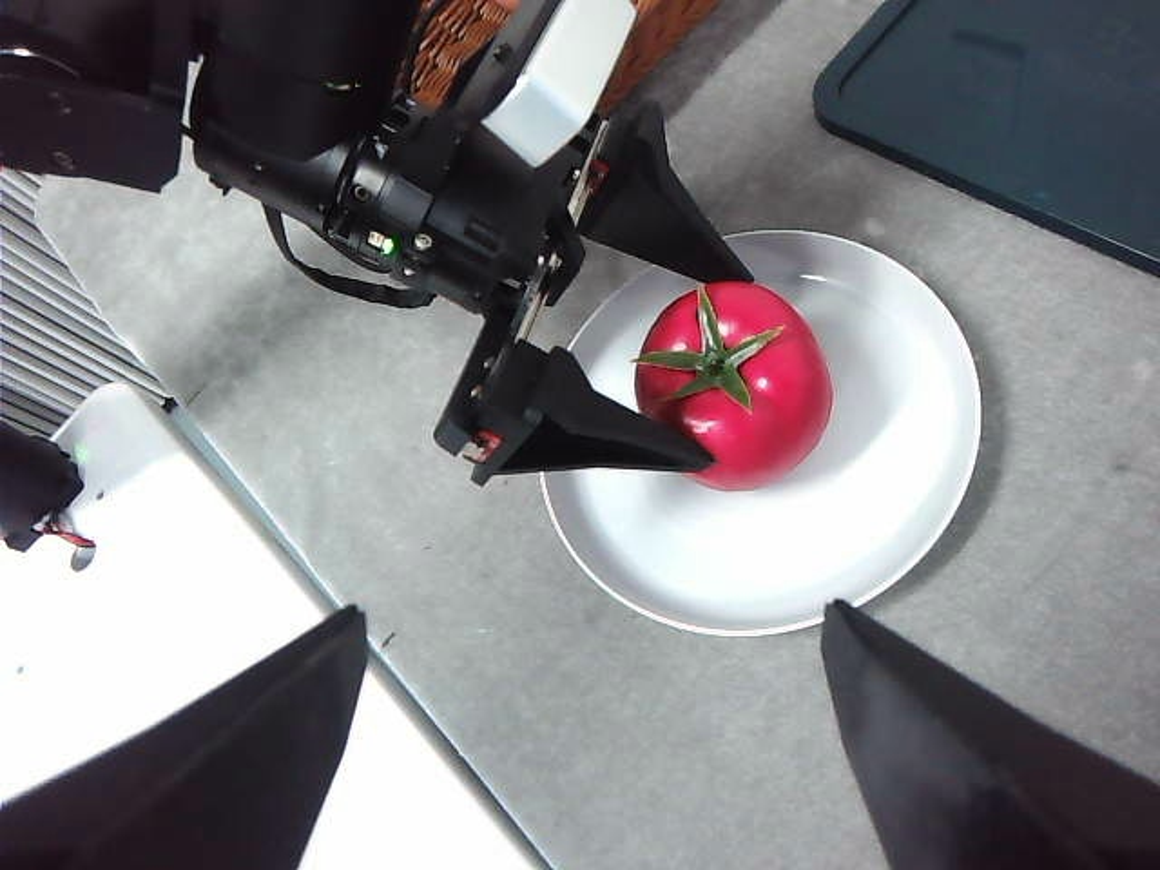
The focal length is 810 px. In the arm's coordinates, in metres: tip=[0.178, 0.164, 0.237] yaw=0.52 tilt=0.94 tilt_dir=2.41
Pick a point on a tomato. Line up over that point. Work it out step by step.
Tomato: pixel (731, 367)
Where the gripper would land: (823, 778)
Gap right in the picture: about -0.003 m
Gap up in the picture: about 0.127 m
Picture right, in the arm's axes = (cos(yaw), sin(yaw)) = (cos(0.52), sin(0.52)) = (0.868, 0.497)
Picture up, in the arm's axes = (-sin(yaw), cos(yaw)) = (-0.497, 0.868)
Move = gap right * picture right + gap up * picture up = -0.003 * (0.868, 0.497) + 0.127 * (-0.497, 0.868) = (-0.066, 0.109) m
Goal = tip + move = (0.178, 0.164) + (-0.066, 0.109) = (0.112, 0.273) m
Length of the move = sqrt((-0.066)^2 + 0.109^2) = 0.127 m
Lined up already (within 0.02 m)? 0.127 >= 0.02, so no
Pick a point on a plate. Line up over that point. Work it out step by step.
Plate: pixel (707, 560)
Where the gripper would land: (823, 778)
Gap right in the picture: about -0.035 m
Gap up in the picture: about 0.084 m
Picture right, in the arm's axes = (cos(yaw), sin(yaw)) = (cos(0.52), sin(0.52)) = (0.868, 0.497)
Picture up, in the arm's axes = (-sin(yaw), cos(yaw)) = (-0.497, 0.868)
Move = gap right * picture right + gap up * picture up = -0.035 * (0.868, 0.497) + 0.084 * (-0.497, 0.868) = (-0.072, 0.056) m
Goal = tip + move = (0.178, 0.164) + (-0.072, 0.056) = (0.106, 0.220) m
Length of the move = sqrt((-0.072)^2 + 0.056^2) = 0.091 m
Lined up already (within 0.02 m)? 0.091 >= 0.02, so no
